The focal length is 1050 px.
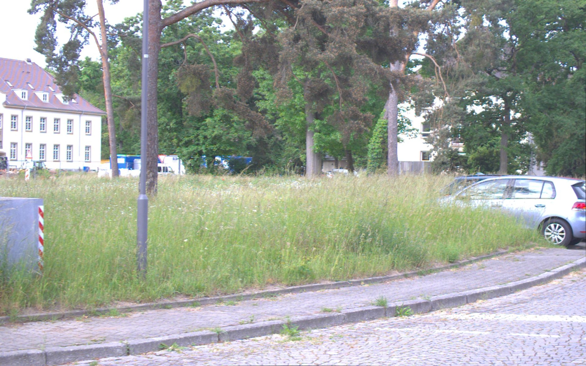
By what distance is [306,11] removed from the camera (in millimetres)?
24449

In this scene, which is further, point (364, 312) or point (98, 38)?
point (98, 38)

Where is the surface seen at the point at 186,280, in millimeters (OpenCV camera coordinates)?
(-1134, 1093, 11409)

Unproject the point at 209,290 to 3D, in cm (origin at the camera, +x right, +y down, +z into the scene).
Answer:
(-89, 121, 1137)

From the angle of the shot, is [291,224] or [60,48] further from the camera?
[60,48]

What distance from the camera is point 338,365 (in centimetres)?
849

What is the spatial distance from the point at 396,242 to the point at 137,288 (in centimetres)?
515

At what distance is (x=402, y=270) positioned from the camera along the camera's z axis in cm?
1433

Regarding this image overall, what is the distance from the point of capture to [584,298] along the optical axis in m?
13.4

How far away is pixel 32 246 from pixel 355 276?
4.51 meters

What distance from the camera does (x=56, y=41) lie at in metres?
73.9

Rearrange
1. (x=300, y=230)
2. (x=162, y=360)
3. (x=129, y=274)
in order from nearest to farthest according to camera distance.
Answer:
(x=162, y=360) → (x=129, y=274) → (x=300, y=230)

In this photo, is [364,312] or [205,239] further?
[205,239]

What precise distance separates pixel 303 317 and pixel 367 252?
3.46 m

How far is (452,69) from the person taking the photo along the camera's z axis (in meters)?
73.0

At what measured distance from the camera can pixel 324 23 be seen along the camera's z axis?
2569 centimetres

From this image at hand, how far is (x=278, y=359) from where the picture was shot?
29.1 ft

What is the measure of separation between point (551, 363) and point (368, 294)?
170 inches

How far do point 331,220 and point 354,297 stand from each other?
253 cm

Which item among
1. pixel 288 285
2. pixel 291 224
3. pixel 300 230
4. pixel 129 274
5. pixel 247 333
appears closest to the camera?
pixel 247 333

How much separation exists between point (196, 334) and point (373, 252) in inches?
207

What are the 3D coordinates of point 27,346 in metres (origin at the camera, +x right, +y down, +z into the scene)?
(-2.22, 1.41, 8.81)

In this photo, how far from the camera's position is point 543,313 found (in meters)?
11.9
